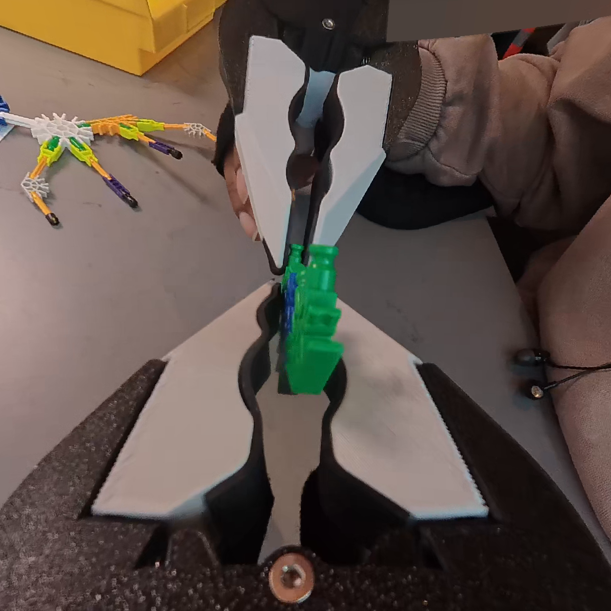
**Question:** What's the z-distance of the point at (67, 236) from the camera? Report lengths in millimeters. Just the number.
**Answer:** 235

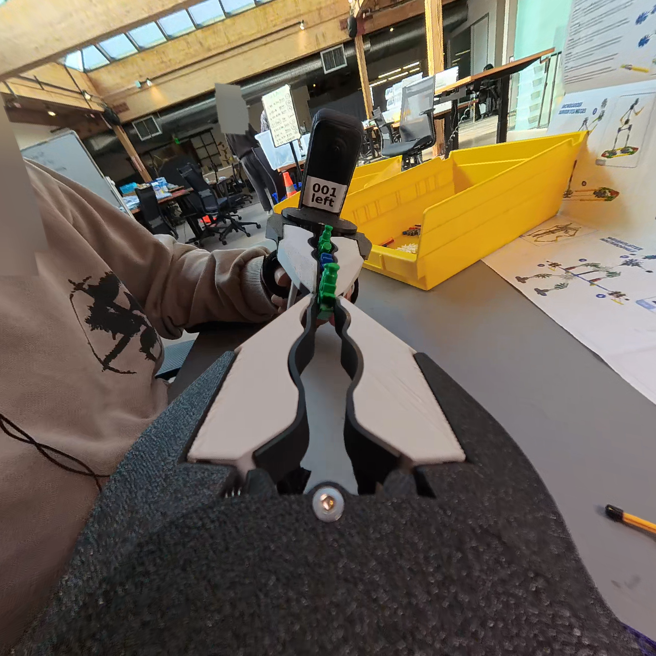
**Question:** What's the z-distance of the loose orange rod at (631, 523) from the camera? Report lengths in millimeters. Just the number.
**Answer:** 130

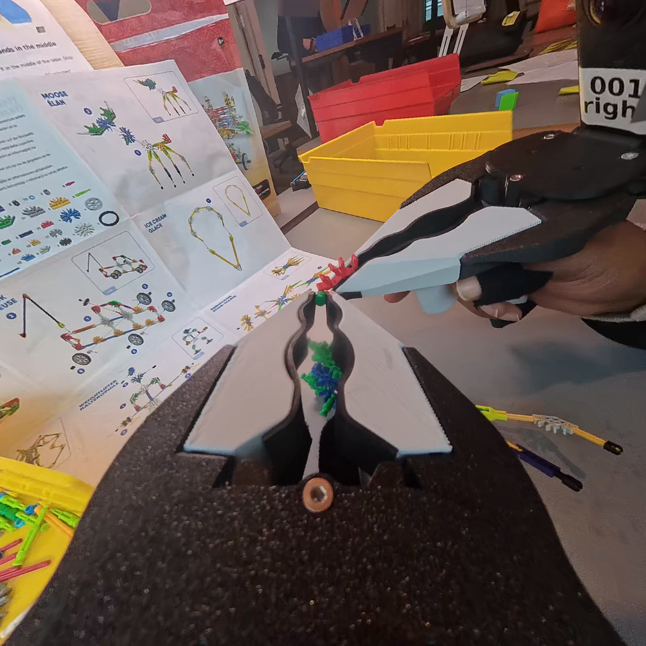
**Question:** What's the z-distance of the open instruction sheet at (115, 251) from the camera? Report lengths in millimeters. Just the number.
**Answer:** 323

